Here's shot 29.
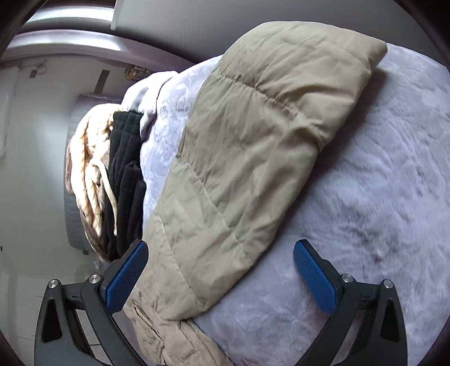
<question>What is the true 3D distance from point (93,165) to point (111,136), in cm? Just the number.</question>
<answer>10.3</answer>
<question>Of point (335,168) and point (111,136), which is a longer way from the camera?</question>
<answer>point (111,136)</answer>
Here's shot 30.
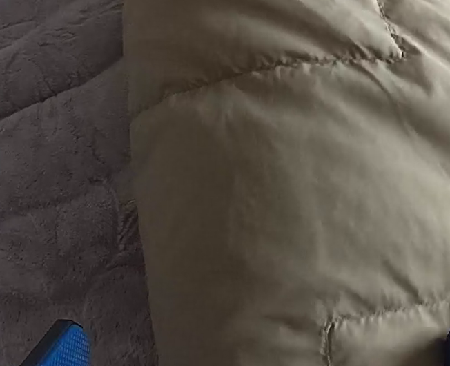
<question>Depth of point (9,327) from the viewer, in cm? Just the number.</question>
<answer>19.2</answer>
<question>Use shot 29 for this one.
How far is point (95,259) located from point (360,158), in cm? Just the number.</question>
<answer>252.5</answer>
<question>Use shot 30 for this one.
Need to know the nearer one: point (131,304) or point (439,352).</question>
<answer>point (439,352)</answer>
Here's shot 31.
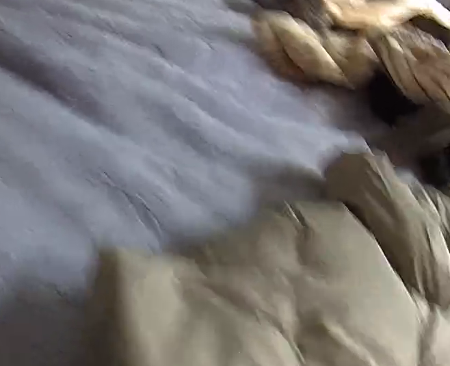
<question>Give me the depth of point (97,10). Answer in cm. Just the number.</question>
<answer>43.8</answer>
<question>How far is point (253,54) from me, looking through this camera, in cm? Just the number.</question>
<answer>49.5</answer>
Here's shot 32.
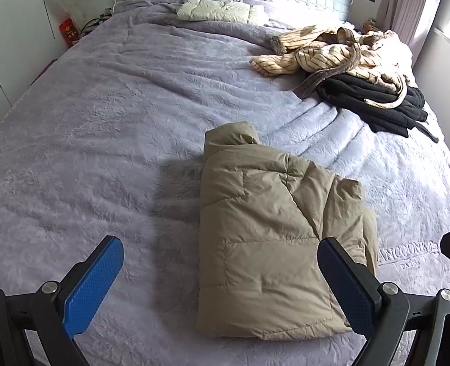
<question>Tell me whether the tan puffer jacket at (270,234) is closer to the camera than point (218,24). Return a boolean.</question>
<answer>True</answer>
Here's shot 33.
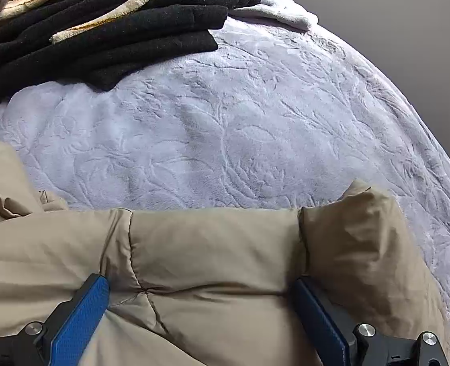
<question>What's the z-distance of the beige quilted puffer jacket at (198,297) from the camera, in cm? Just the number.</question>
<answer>10.3</answer>
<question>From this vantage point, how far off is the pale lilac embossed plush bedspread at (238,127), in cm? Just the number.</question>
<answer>22.5</answer>
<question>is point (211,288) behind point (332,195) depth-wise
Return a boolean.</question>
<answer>False</answer>
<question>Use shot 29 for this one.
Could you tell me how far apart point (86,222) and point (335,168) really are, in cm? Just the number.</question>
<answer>57.4</answer>
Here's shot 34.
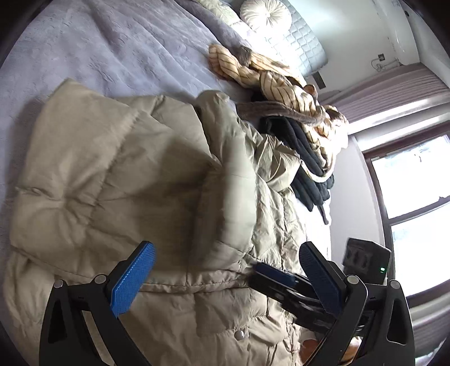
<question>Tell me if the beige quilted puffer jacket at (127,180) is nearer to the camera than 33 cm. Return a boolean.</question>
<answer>True</answer>
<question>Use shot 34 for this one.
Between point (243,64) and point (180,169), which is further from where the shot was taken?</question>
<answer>point (243,64)</answer>
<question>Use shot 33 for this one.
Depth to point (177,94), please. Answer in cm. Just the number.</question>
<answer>24.0</answer>
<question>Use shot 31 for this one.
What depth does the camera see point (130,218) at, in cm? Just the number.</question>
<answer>25.8</answer>
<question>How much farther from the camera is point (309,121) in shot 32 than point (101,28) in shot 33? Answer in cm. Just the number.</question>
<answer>39.4</answer>
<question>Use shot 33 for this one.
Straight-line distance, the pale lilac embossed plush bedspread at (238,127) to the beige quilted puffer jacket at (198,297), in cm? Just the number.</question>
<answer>16.0</answer>
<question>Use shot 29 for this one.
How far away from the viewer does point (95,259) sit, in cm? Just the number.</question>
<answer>163.7</answer>
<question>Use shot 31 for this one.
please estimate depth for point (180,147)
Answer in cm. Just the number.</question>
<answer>32.0</answer>
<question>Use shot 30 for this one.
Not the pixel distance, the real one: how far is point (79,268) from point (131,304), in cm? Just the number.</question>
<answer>3.2</answer>
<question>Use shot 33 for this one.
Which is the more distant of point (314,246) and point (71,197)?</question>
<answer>point (71,197)</answer>
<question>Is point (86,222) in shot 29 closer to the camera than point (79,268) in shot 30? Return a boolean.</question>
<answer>False</answer>
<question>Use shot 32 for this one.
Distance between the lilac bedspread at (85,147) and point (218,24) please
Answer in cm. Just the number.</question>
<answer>88.4</answer>
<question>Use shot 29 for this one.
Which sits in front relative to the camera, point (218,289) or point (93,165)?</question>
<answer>point (218,289)</answer>
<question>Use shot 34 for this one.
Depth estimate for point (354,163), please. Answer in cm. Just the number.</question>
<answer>121.2</answer>
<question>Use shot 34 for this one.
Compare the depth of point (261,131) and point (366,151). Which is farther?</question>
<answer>point (366,151)</answer>
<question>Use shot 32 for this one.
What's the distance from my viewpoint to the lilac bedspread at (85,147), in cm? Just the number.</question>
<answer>53.3</answer>
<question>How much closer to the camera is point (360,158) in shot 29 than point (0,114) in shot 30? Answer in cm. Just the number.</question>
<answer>13.4</answer>
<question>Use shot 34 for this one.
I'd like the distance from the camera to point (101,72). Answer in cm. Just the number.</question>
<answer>16.3</answer>
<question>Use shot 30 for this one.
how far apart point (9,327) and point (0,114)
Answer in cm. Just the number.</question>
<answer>11.4</answer>
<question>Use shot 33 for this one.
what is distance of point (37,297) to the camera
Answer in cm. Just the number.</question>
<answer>8.4</answer>
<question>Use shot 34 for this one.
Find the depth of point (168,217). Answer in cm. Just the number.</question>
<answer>15.9</answer>
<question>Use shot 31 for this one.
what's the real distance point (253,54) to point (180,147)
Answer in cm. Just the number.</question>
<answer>22.9</answer>
